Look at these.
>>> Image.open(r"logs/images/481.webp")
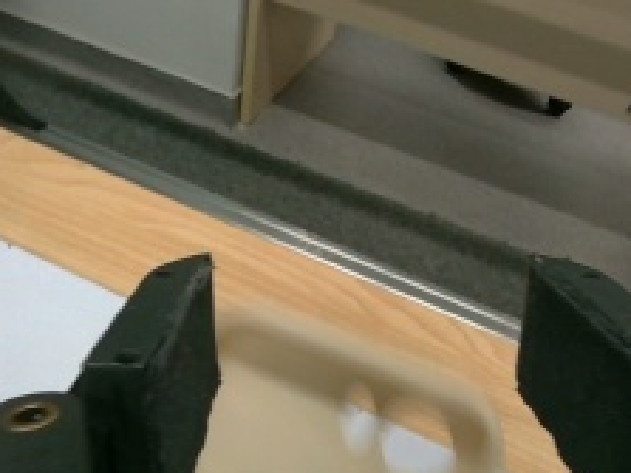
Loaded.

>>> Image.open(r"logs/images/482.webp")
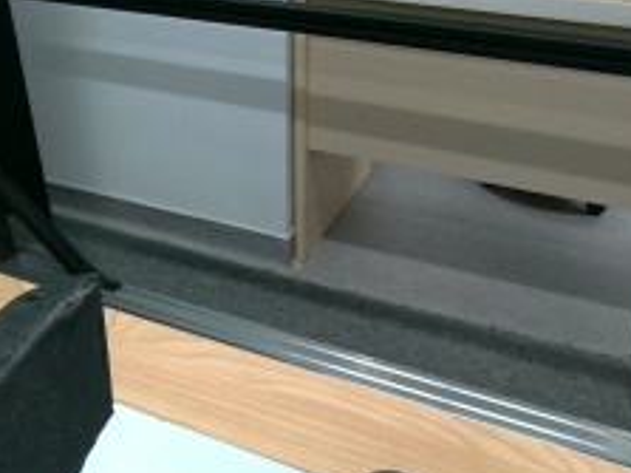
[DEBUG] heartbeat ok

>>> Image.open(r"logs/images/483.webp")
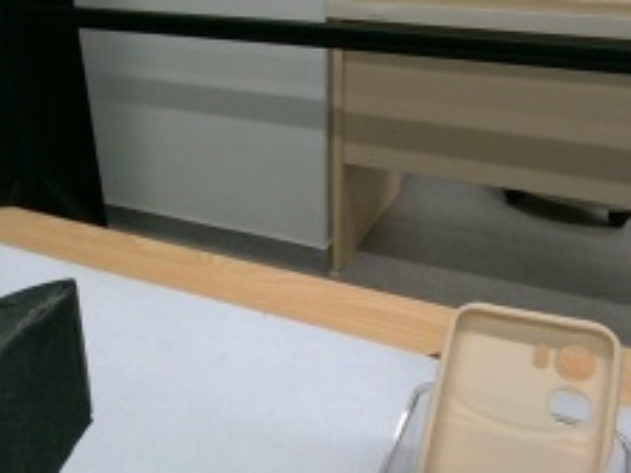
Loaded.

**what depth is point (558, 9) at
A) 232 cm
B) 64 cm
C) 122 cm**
C)

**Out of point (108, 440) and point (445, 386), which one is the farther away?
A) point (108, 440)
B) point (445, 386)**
A)

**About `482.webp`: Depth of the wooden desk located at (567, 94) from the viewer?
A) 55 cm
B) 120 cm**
B)

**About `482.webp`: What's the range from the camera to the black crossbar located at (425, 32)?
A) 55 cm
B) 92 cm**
B)

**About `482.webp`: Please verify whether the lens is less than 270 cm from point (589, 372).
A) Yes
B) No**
A)

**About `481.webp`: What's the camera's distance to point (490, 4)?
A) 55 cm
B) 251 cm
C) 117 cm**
C)

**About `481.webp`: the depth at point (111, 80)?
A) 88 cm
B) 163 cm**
B)

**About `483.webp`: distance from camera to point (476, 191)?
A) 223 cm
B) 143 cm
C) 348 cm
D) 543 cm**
A)

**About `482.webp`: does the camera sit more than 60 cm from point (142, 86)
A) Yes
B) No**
A)

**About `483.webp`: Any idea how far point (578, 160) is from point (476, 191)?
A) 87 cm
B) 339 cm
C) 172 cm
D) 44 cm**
A)

